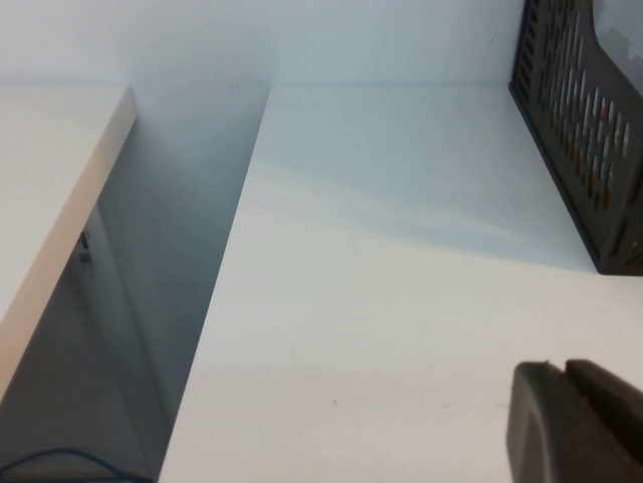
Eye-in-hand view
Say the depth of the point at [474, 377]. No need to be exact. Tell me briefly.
Roughly 310mm.
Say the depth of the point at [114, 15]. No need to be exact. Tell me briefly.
Roughly 546mm.
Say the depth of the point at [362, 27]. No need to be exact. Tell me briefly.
Roughly 550mm.
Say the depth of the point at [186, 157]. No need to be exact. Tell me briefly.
Roughly 639mm.
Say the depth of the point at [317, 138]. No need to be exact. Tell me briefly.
Roughly 509mm.
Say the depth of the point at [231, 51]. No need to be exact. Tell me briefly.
Roughly 565mm.
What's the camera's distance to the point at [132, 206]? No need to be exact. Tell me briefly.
Around 682mm.
